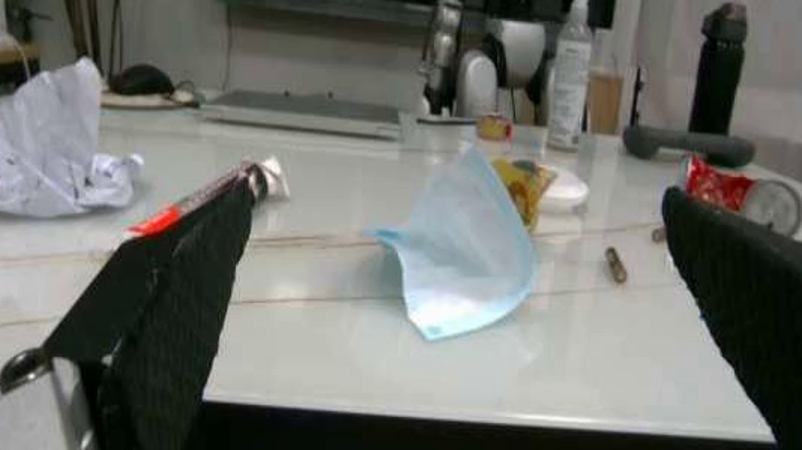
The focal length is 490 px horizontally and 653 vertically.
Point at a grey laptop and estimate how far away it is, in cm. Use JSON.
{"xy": [314, 113], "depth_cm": 77.6}
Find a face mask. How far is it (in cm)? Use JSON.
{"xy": [464, 249], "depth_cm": 35.8}
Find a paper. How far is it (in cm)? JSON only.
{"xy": [30, 162], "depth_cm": 37.8}
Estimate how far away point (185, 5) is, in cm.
249.0
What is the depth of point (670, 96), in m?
2.077
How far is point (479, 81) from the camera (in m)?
1.105
